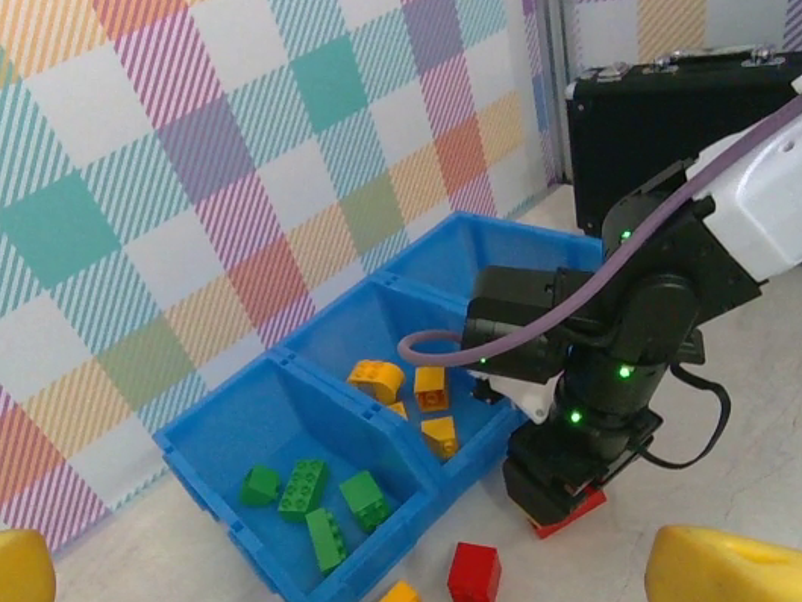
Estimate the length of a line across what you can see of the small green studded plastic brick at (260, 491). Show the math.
Physical span: about 4.0 cm
Endpoints: (260, 466), (260, 505)
Apparent span = 505 - 466 = 39 px
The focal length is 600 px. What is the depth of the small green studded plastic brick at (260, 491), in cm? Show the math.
Depth = focal length * physical span / apparent span = 600 * 4.0 / 39 = 61.5 cm
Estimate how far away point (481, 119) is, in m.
0.86
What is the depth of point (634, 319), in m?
0.31
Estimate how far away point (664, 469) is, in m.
0.51
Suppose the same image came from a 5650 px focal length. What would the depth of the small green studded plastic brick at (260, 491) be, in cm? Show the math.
Depth = focal length * physical span / apparent span = 5650 * 4.0 / 39 = 579.5 cm
